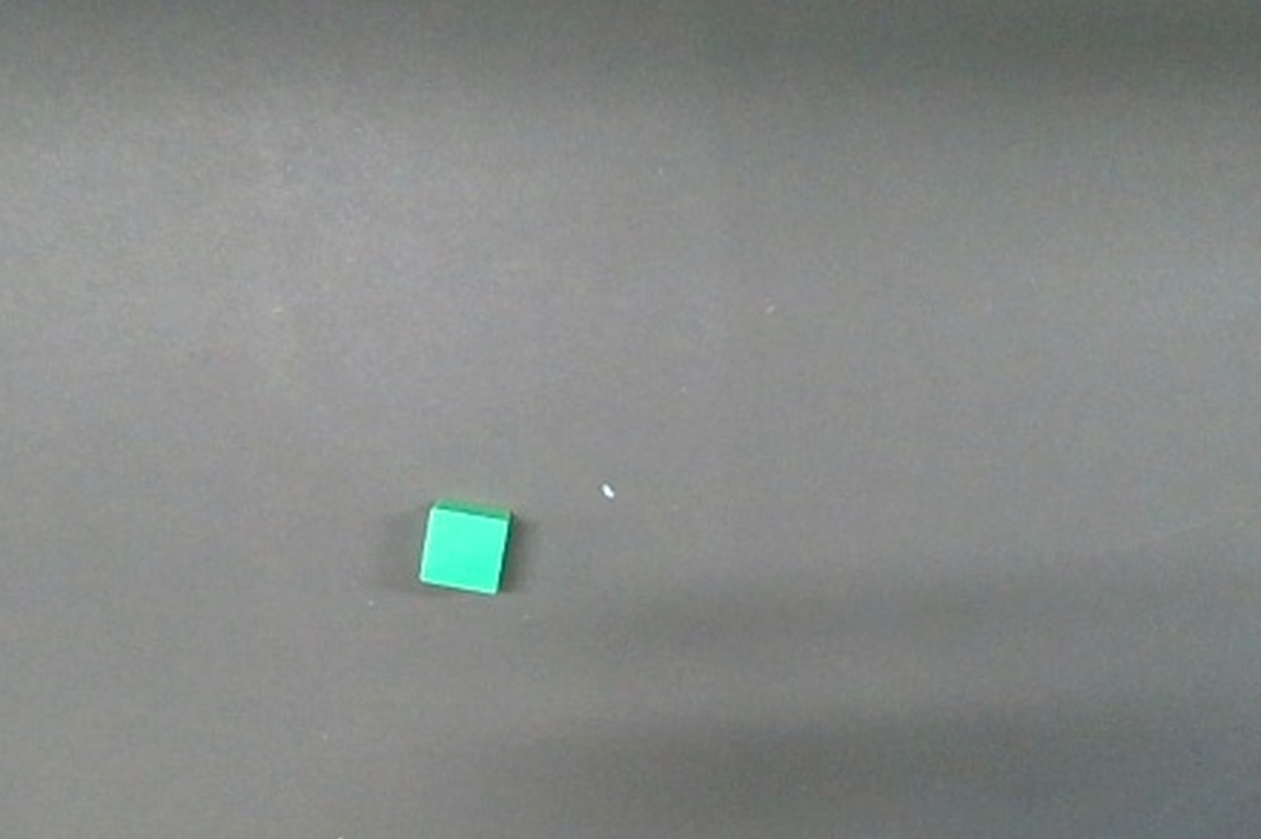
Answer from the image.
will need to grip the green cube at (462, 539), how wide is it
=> 3.6 cm.
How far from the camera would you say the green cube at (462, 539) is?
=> 51.8 cm.
